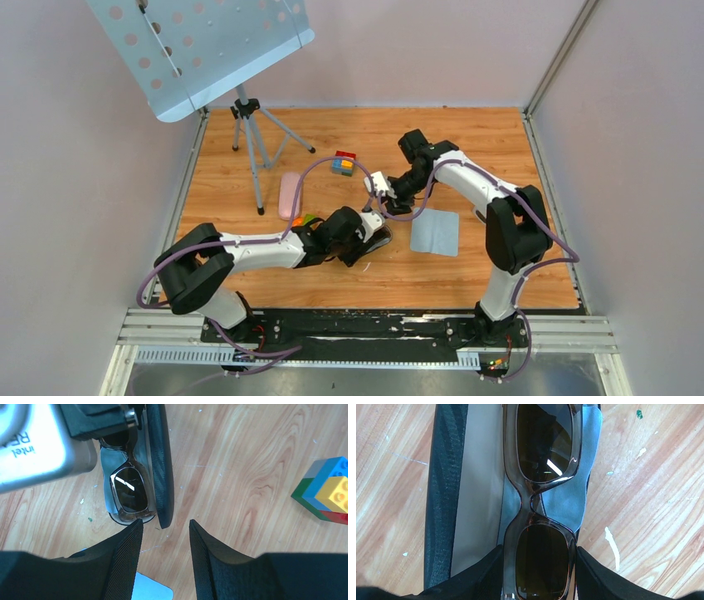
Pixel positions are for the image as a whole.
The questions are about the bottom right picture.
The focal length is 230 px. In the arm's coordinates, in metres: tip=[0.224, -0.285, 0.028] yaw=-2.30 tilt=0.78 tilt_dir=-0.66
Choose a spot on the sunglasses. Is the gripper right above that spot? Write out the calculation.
Sunglasses: pixel (544, 460)
Where the gripper would land: (539, 548)
Gap right in the image ≈ 0.003 m
Gap up in the image ≈ 0.054 m
Image right, in the arm's axes = (cos(yaw), sin(yaw)) = (cos(-2.30), sin(-2.30)) = (-0.666, -0.746)
Image up, in the arm's axes = (-sin(yaw), cos(yaw)) = (0.746, -0.666)
Move = gap right · image right + gap up · image up = 0.003 · (-0.666, -0.746) + 0.054 · (0.746, -0.666) = (0.038, -0.038) m
Target = tip + move = (0.224, -0.285) + (0.038, -0.038) = (0.262, -0.323) m
Distance to move = √(0.038² + (-0.038)²) = 0.054 m
Lined up (within 0.02 m)? 0.054 ≥ 0.02, so no
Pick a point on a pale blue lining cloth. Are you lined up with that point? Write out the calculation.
Pale blue lining cloth: pixel (566, 497)
Where the gripper would land: (539, 548)
Gap right in the image ≈ 0.016 m
Gap up in the image ≈ 0.033 m
Image right, in the arm's axes = (cos(yaw), sin(yaw)) = (cos(-2.30), sin(-2.30)) = (-0.666, -0.746)
Image up, in the arm's axes = (-sin(yaw), cos(yaw)) = (0.746, -0.666)
Move = gap right · image right + gap up · image up = 0.016 · (-0.666, -0.746) + 0.033 · (0.746, -0.666) = (0.014, -0.034) m
Target = tip + move = (0.224, -0.285) + (0.014, -0.034) = (0.238, -0.319) m
Distance to move = √(0.014² + (-0.034)²) = 0.037 m
Lined up (within 0.02 m)? 0.037 ≥ 0.02, so no
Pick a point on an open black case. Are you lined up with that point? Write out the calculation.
Open black case: pixel (442, 486)
Where the gripper would land: (539, 548)
Gap right in the image ≈ -0.035 m
Gap up in the image ≈ 0.036 m
Image right, in the arm's axes = (cos(yaw), sin(yaw)) = (cos(-2.30), sin(-2.30)) = (-0.666, -0.746)
Image up, in the arm's axes = (-sin(yaw), cos(yaw)) = (0.746, -0.666)
Move = gap right · image right + gap up · image up = -0.035 · (-0.666, -0.746) + 0.036 · (0.746, -0.666) = (0.050, 0.002) m
Target = tip + move = (0.224, -0.285) + (0.050, 0.002) = (0.274, -0.283) m
Distance to move = √(0.050² + 0.002²) = 0.050 m
Lined up (within 0.02 m)? 0.050 ≥ 0.02, so no
